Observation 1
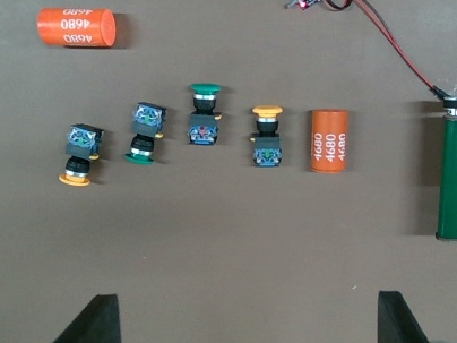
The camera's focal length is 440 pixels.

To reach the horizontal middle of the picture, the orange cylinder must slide right.
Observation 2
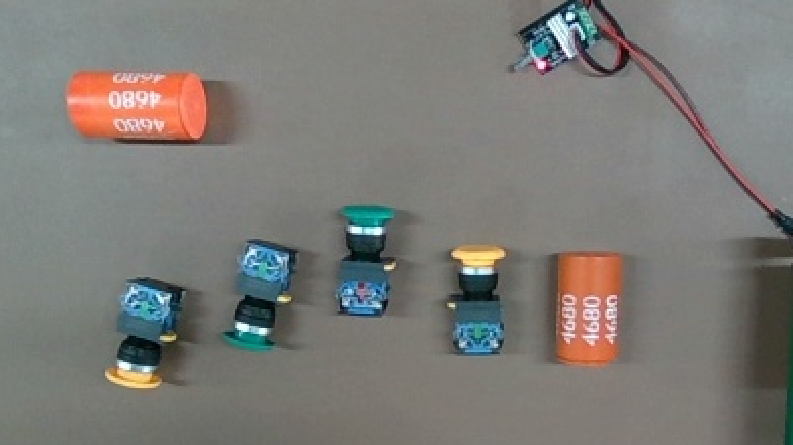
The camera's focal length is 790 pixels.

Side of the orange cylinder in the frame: left.
